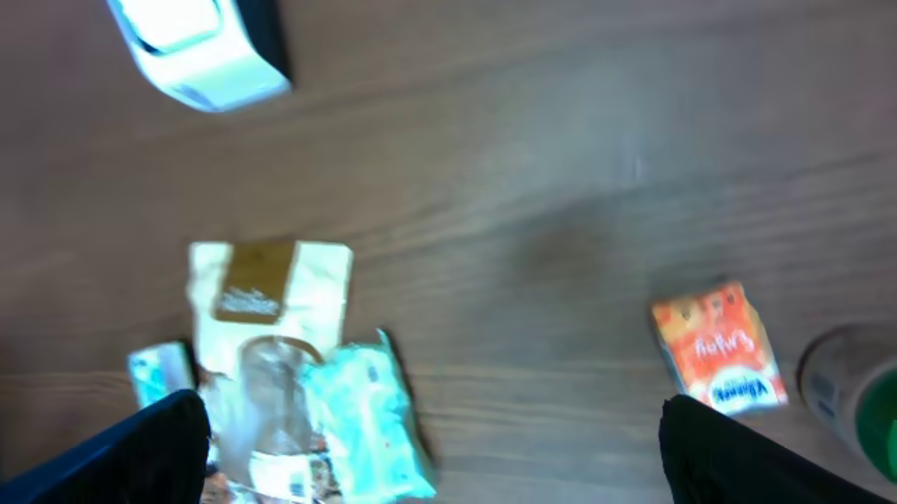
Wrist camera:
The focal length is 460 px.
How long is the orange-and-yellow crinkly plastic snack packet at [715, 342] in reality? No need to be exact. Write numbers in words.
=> seven centimetres
